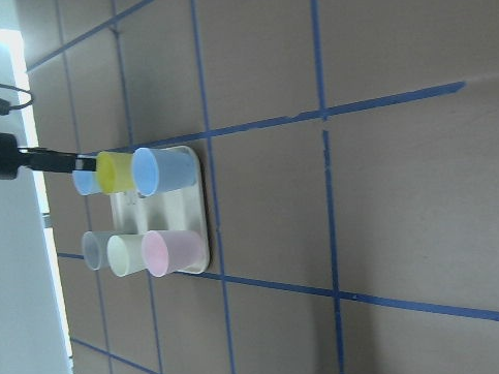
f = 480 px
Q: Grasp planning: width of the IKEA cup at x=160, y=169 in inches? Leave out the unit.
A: 2.6
